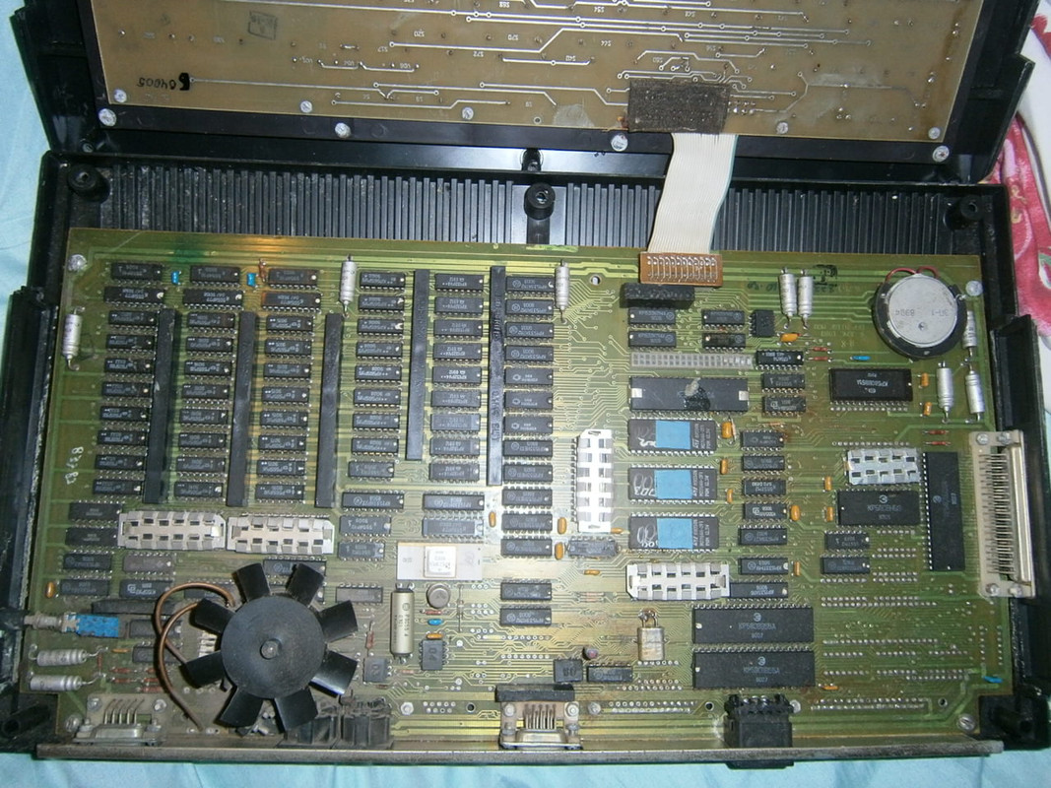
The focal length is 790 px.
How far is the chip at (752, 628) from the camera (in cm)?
32.4
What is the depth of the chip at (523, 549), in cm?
32.0
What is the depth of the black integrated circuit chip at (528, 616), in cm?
31.5
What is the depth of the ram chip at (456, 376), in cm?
32.9
